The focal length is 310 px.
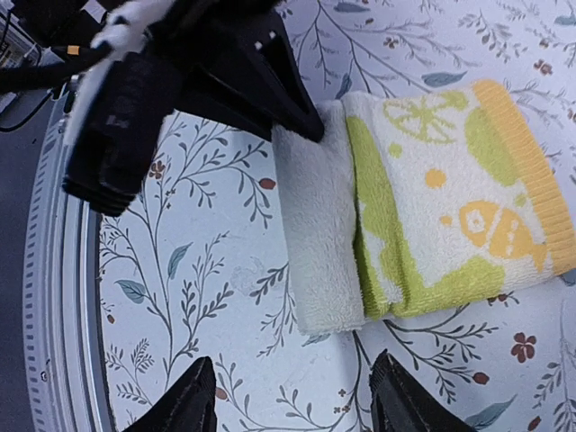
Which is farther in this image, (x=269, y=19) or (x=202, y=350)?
(x=202, y=350)

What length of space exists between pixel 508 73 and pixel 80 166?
0.823ft

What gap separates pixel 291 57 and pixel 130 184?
123mm

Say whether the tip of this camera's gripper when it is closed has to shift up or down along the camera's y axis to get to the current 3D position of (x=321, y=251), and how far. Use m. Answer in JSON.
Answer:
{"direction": "up", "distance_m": 0.036}

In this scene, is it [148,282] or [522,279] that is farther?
[148,282]

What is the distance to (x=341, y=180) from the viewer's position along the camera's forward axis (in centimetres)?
15.0

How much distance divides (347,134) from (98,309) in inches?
8.71

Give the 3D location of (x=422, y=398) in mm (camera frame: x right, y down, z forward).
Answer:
(33, 46, 62)

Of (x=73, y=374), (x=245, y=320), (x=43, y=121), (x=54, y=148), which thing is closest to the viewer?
(x=245, y=320)

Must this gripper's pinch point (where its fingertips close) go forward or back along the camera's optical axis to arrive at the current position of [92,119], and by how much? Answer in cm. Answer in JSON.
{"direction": "back", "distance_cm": 2.7}

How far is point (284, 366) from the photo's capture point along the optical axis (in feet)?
0.506

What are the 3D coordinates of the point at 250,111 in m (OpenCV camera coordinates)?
(-0.020, -0.054, 0.155)

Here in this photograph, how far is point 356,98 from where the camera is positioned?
0.571 feet

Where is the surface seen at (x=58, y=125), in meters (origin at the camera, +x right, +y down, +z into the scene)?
(-0.297, -0.114, 0.305)

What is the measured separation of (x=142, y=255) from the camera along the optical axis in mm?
203

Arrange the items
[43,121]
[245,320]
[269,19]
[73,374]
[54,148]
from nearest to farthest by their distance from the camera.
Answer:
[269,19] → [245,320] → [73,374] → [54,148] → [43,121]

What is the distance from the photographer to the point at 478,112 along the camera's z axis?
0.480 ft

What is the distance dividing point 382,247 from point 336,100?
0.111m

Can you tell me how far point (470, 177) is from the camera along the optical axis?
0.452 feet

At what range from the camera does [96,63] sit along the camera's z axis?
70 millimetres

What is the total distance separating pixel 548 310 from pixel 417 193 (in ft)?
0.337

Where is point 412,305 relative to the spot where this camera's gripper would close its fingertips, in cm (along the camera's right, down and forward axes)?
(5.5, -1.1, 3.5)

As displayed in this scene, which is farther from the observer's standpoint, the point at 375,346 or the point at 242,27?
the point at 375,346

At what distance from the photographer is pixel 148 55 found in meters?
0.083

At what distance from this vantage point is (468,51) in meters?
0.180

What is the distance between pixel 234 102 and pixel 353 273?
10.2cm

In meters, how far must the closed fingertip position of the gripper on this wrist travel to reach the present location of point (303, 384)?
0.068
